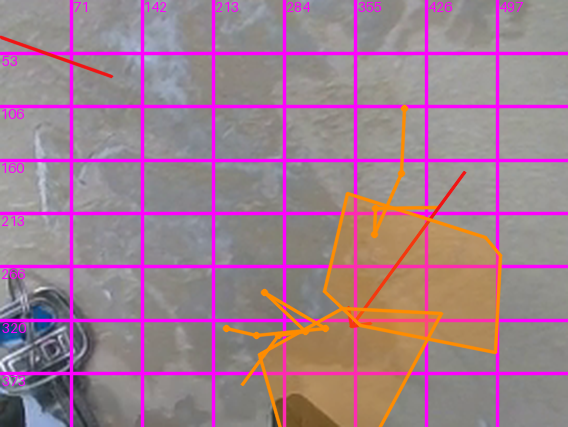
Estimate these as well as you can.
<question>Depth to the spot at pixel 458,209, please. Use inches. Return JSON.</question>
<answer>{"estimate_in": 8.1}</answer>
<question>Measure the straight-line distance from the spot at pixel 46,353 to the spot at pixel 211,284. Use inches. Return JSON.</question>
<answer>{"estimate_in": 1.7}</answer>
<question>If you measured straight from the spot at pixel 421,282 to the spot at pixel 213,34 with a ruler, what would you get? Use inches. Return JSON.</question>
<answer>{"estimate_in": 3.0}</answer>
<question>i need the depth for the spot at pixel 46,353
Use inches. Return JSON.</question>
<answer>{"estimate_in": 7.2}</answer>
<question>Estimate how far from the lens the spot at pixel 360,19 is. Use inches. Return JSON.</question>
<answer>{"estimate_in": 8.1}</answer>
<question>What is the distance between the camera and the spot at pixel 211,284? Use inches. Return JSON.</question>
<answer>{"estimate_in": 7.6}</answer>
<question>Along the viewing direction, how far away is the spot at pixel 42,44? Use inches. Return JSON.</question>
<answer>{"estimate_in": 7.5}</answer>
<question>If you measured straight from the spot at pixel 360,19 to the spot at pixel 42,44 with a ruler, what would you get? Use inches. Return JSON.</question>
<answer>{"estimate_in": 2.9}</answer>
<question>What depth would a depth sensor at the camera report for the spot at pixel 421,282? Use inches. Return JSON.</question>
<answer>{"estimate_in": 8.0}</answer>
